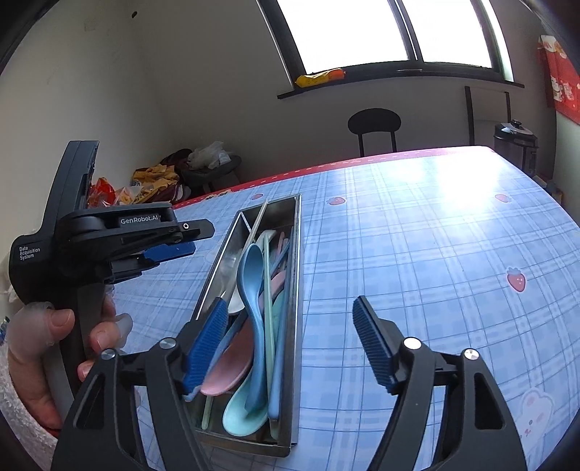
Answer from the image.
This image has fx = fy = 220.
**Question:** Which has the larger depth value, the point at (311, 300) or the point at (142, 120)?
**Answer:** the point at (142, 120)

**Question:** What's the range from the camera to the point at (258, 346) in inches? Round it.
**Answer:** about 6 inches

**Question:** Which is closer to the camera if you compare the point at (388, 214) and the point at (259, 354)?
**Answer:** the point at (259, 354)

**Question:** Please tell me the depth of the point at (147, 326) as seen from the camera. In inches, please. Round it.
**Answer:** about 9 inches

